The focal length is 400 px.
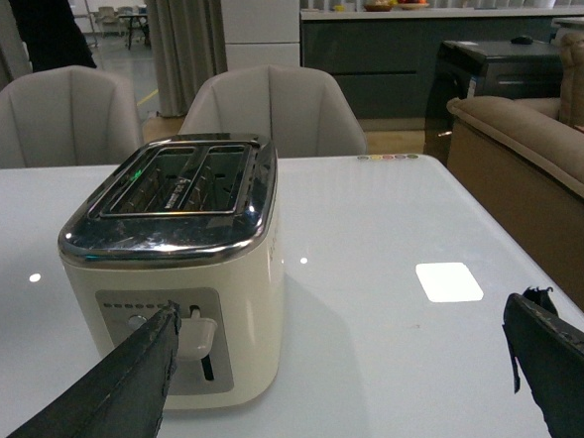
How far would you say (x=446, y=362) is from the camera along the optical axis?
402mm

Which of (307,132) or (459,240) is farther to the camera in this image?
(307,132)

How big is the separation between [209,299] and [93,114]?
2.994 ft

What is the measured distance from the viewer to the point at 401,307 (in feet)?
1.54

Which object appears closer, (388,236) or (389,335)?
(389,335)

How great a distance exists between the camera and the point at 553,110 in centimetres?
155.8

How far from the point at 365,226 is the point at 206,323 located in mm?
410

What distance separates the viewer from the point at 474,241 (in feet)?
1.93

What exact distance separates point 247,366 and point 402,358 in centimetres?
18.3

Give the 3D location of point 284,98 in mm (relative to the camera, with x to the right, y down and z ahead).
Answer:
(-20, -311, 1018)

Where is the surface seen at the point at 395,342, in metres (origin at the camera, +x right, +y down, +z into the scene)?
(0.112, 0.134, 0.426)

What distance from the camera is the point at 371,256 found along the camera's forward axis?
1.841 ft

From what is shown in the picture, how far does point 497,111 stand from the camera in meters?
1.42

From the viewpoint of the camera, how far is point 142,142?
0.98 meters

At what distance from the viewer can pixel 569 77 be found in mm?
1485

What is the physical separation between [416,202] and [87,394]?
68.0 centimetres

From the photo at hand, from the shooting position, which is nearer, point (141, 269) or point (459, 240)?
point (141, 269)
